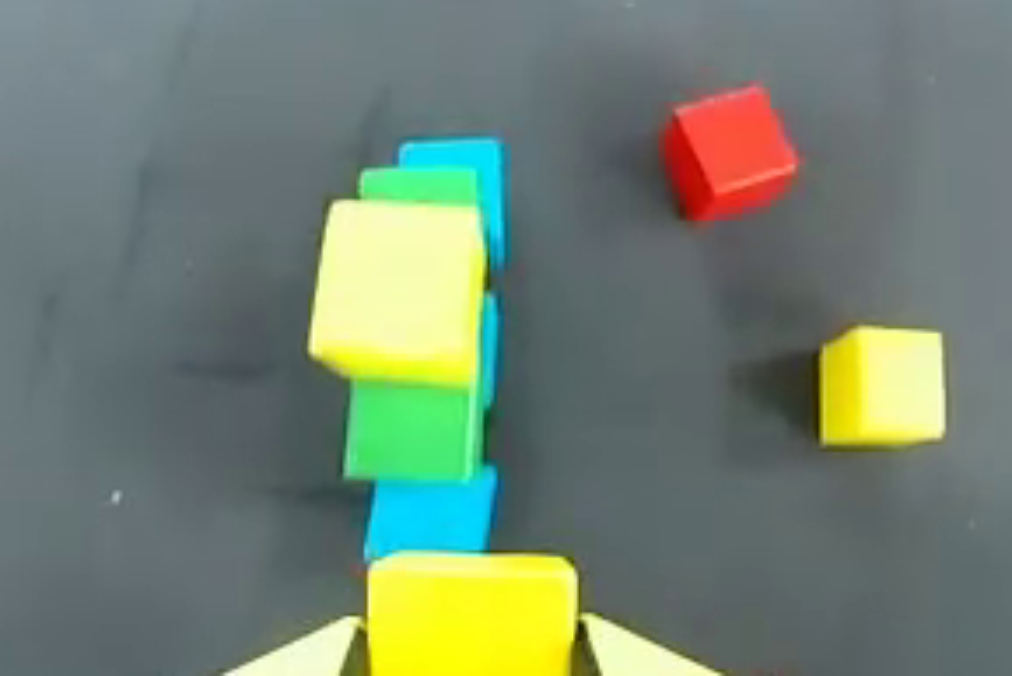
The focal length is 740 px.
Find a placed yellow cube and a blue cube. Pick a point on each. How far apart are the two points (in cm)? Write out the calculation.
Placed yellow cube: at (400, 264), depth ≈ 14.3 cm
Blue cube: at (414, 516), depth ≈ 19.2 cm
Gap in the image plane ≈ 6.1 cm
Depth gap = 19.2 - 14.3 = 4.9 cm
Total distance = sqrt(gap in the image plane^2 + depth gap^2) = sqrt(6.1^2 + 4.9^2) = 7.8 cm
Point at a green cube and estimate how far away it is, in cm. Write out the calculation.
Position in the image: (407, 429)
Edges: (349, 429), (482, 436)
Size in the image = sqrt((482 - 349)^2 + (436 - 429)^2) = 133 px
Actual size ≈ 3.0 cm
Distance = focal length * actual size / size in the image = 740 * 3.0 / 133 = 16.7 cm
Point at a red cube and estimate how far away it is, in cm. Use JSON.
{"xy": [726, 148], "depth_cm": 20.8}
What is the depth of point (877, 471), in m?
0.213
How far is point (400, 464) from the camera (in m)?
0.165
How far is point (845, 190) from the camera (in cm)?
23.3
